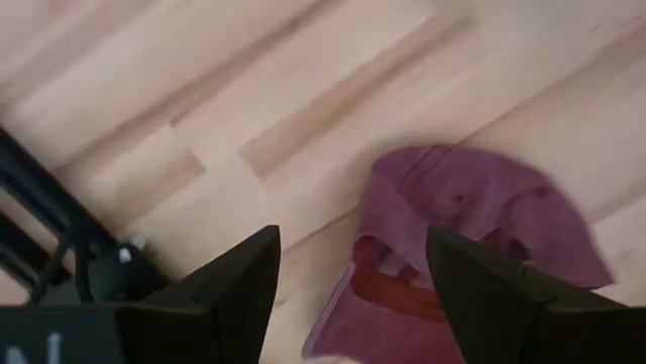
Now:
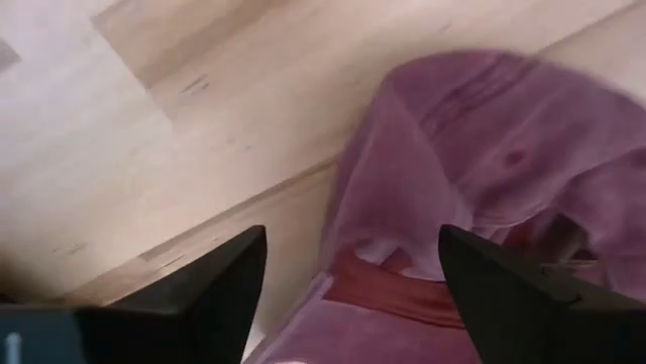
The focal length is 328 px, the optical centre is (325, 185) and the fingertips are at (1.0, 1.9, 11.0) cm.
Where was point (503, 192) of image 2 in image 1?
[461, 218]
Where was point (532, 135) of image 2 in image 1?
[461, 185]
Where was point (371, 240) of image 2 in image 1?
[384, 255]
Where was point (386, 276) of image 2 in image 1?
[399, 285]
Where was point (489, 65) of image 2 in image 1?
[427, 150]
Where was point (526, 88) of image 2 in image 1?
[450, 159]
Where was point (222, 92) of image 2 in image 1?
[297, 176]
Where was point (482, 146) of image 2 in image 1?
[434, 193]
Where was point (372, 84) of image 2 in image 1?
[367, 169]
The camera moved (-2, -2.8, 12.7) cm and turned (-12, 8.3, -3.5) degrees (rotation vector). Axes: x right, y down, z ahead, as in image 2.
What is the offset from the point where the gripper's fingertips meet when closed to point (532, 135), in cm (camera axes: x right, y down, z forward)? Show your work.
Same point in image 1: (461, 185)
Lens distortion: small
Without the rotation = (461, 185) rotated by (12, -8.3, 3.5) degrees = (412, 124)
Parallax in x = 412 − 532 = -120 px
Pixels from centre = 412 − 325 = 87 px
Depth = (focal length × move right − pixels from centre × move ahead) ÷ parallax = (328 × (-2) − 87 × 12.7) ÷ (-120) = (-656 − 1104.9) ÷ (-120) = -1760.9 ÷ (-120) = 14.7 cm
Right of the camera = (x − centre x) × depth ÷ focal length = (532 − 325) × 14.7 ÷ 328 = 9.3 cm
Down from the camera = (y − centre y) × depth ÷ focal length = (135 − 185) × 14.7 ÷ 328 = -2.2 cm
From the fingertips = (right, down, depth) − fingertips = (9.3, -2.2, 14.7) − (1.0, 1.9, 11.0) = (8.3, -4.1, 3.7) cm
Would the fingertips close on that exact spot? no
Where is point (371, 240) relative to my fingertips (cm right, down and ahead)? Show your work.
Same point in image 1: (384, 255)
Lens distortion: small
Without the rotation = (384, 255) rotated by (12, -8.3, 3.5) degrees = (333, 187)
Parallax in y = 187 − 240 = -53 px
Pixels from centre = 187 − 185 = 2 px
Depth = (focal length × move down − pixels from centre × move ahead) ÷ parallax = (328 × (-2.8) − 2 × 12.7) ÷ (-53) = (-918.4 − 25.4) ÷ (-53) = -943.8 ÷ (-53) = 17.8 cm
Right of the camera = (x − centre x) × depth ÷ focal length = (371 − 325) × 17.8 ÷ 328 = 2.5 cm
Down from the camera = (y − centre y) × depth ÷ focal length = (240 − 185) × 17.8 ÷ 328 = 3.0 cm
From the fingertips = (right, down, depth) − fingertips = (2.5, 3.0, 17.8) − (1.0, 1.9, 11.0) = (1.5, 1.1, 6.8) cm
Would the fingertips close on that exact spot? no
